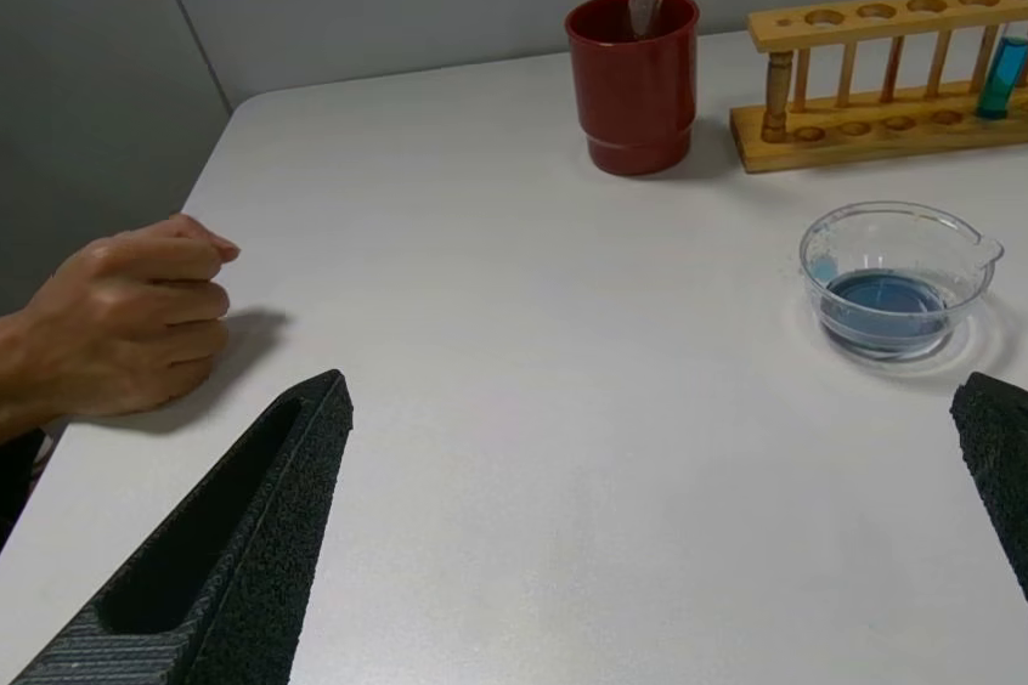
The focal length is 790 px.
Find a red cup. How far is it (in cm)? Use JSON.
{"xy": [631, 73], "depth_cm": 45.9}
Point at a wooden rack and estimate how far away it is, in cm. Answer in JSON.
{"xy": [847, 128], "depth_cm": 50.6}
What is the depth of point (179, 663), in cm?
7.3
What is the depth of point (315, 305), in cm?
46.3
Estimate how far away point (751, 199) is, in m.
0.474
